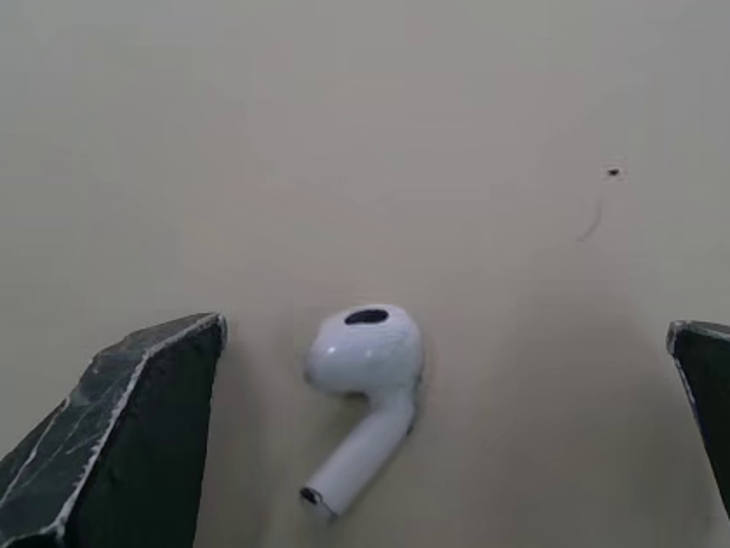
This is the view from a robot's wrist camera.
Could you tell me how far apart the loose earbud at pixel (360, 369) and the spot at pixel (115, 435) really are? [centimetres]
3.7 cm
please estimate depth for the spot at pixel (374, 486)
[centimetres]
9.8 cm
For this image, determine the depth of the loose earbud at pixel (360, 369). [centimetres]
9.5 cm
